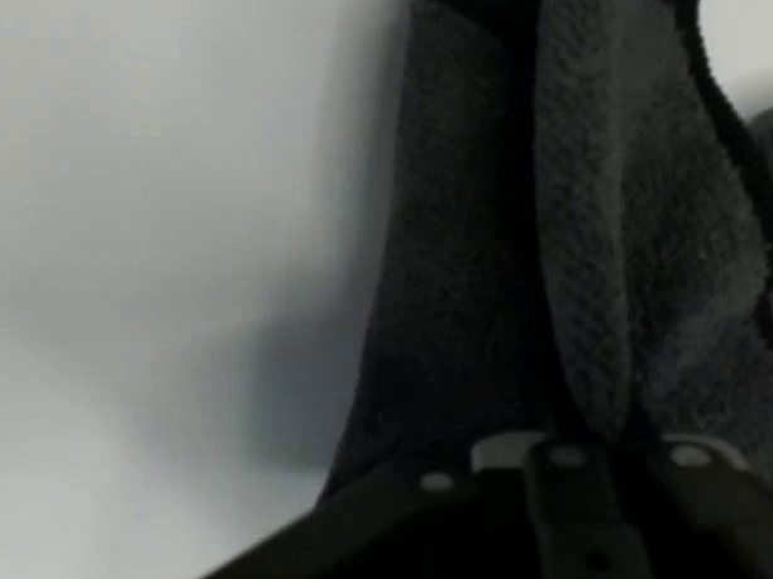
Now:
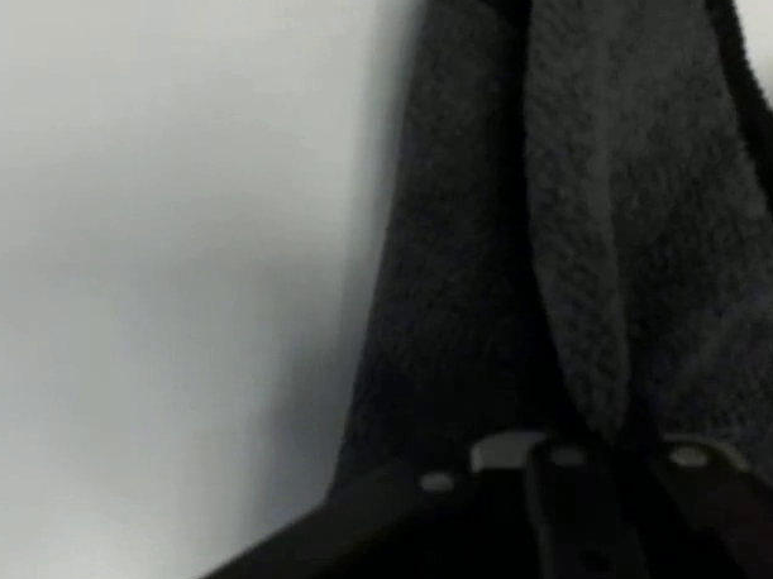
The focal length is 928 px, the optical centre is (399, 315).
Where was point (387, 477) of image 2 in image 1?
on the gripper
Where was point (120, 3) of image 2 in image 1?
out of view
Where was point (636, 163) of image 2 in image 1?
moved
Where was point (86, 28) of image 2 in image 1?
out of view
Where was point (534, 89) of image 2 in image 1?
moved
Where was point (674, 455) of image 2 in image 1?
on the gripper
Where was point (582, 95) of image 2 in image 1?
moved
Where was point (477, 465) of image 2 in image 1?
on the gripper
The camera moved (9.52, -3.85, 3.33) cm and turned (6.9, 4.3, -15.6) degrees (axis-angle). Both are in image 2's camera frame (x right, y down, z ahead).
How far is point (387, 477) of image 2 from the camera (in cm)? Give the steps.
In image 1: it moves with the camera, so can't triangulate
Estimated depth ≈ 12.0 cm
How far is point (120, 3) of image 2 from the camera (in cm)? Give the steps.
In image 1: out of view, so can't triangulate
Estimated depth ≈ 19.6 cm
